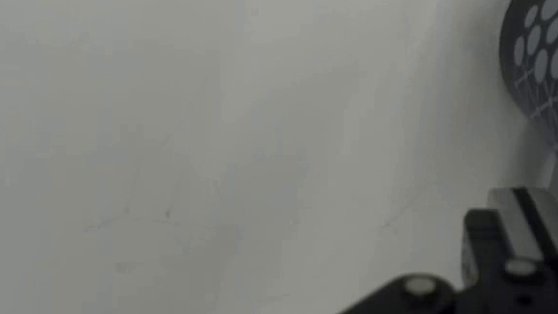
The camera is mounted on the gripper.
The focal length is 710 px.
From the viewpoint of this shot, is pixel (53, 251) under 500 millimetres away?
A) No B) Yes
B

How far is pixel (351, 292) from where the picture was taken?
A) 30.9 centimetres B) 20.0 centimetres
A

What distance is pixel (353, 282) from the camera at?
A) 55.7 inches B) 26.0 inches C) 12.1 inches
C

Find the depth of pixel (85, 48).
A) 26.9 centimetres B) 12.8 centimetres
A

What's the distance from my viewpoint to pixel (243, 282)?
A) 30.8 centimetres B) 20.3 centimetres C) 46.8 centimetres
A

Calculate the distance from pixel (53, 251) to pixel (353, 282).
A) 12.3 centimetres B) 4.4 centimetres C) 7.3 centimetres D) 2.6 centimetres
A

